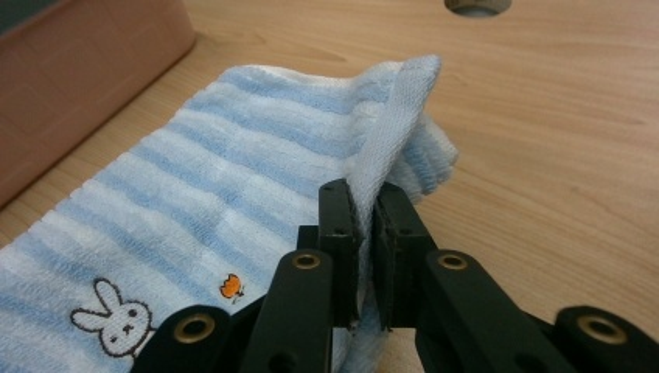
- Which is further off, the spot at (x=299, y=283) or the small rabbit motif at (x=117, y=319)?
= small rabbit motif at (x=117, y=319)
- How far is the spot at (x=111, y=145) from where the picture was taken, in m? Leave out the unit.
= 0.220
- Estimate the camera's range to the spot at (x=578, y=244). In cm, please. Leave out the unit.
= 14.4
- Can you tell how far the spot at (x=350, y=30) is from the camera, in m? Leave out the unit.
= 0.260
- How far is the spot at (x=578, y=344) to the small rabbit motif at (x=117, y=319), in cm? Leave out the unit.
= 12.0
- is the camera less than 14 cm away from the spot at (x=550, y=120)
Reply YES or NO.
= NO.
